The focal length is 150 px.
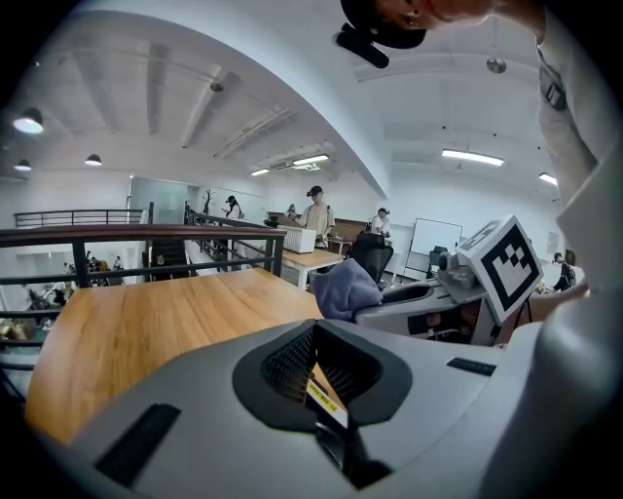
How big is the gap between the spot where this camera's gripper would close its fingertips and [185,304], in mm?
561

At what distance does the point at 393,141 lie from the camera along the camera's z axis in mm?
2605

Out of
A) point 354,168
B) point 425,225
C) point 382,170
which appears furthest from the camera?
point 425,225

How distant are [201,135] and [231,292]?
5579 mm

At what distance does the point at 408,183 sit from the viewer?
337.7cm

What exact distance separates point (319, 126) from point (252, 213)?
5104mm

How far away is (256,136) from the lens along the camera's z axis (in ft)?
11.490

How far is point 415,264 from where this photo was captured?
336.8 cm

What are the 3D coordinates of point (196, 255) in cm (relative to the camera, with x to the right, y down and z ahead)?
(-269.5, 18.6, 290.8)

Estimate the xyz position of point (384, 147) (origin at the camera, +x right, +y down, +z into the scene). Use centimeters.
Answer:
(164.6, -226.2, 273.9)

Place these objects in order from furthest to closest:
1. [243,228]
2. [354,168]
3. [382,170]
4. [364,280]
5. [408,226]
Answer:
[408,226], [382,170], [354,168], [243,228], [364,280]

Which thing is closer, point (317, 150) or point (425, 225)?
point (425, 225)

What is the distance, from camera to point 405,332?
109 millimetres

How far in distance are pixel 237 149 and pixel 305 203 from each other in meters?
3.153

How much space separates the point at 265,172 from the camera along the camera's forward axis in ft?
16.384

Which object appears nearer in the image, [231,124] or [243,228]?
[243,228]

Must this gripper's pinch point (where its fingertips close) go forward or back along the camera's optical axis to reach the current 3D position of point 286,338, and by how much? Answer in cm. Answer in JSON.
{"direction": "back", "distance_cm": 3.3}

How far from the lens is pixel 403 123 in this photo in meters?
2.109

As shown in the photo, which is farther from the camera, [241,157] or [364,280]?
[241,157]

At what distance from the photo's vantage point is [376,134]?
7.317 ft

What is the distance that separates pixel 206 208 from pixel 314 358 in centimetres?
470.6

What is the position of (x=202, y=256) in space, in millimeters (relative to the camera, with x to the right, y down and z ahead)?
(-2347, 193, 2745)

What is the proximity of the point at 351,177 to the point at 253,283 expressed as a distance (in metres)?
4.769

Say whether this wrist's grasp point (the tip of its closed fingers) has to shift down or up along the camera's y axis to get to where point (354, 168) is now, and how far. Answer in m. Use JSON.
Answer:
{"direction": "up", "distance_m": 1.364}

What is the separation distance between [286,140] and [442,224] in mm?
4718

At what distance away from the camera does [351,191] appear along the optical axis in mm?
4485

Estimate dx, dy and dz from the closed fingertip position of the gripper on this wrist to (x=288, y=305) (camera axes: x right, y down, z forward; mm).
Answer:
(-101, 178, 453)
